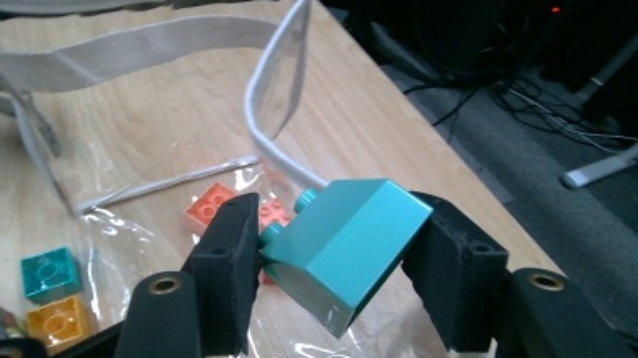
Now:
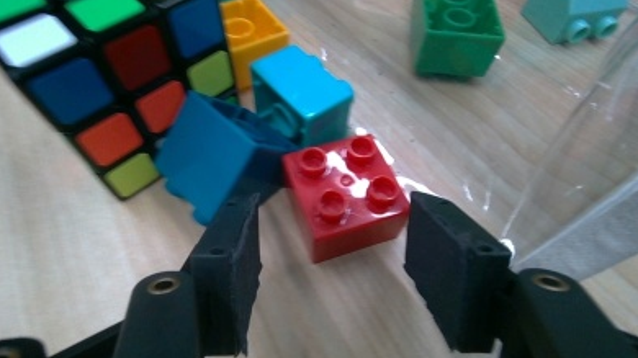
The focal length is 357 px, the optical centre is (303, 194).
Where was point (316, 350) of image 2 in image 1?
out of view
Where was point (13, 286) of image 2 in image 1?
out of view
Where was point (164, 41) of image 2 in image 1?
out of view
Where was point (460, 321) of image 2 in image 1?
on the gripper
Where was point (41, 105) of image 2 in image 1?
out of view
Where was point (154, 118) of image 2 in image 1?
out of view
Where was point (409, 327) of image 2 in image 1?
out of view
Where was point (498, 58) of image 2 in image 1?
hidden
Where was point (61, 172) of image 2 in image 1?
out of view
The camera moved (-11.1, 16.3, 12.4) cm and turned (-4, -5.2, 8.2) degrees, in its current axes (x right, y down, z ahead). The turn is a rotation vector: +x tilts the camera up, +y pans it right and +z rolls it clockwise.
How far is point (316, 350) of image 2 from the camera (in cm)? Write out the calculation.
Match in image 1: out of view, so can't triangulate
Depth ≈ 10.3 cm
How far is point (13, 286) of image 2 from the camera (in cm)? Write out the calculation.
Match in image 1: out of view, so can't triangulate
Depth ≈ 11.0 cm
